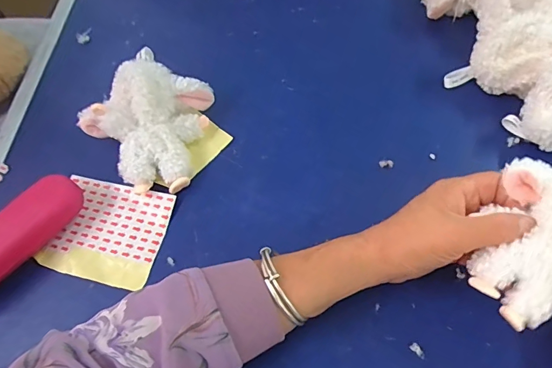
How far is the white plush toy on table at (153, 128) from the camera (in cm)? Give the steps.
Edges: (90, 104), (187, 186)
Physical size ≈ 12.9 cm
Apparent size = √((187 − 90)² + (186 − 104)²) = 127 px
Focal length ≈ 400 px
Distance = focal length × physical size / apparent size = 400 × 12.9 / 127 = 40.6 cm
